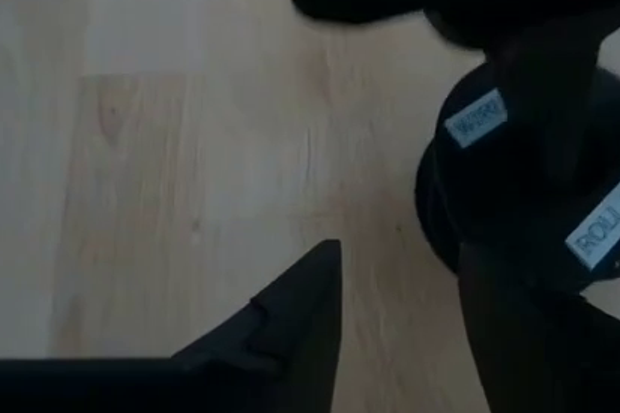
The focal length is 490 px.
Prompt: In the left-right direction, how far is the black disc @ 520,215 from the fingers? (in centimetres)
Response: To line the gripper up with the black disc @ 520,215, it needs to move 3.1 cm to the right.

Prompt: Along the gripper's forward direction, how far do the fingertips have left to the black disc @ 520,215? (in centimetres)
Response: The black disc @ 520,215 lies ahead of the gripper tips, along the gripper axis, by 1.6 cm.

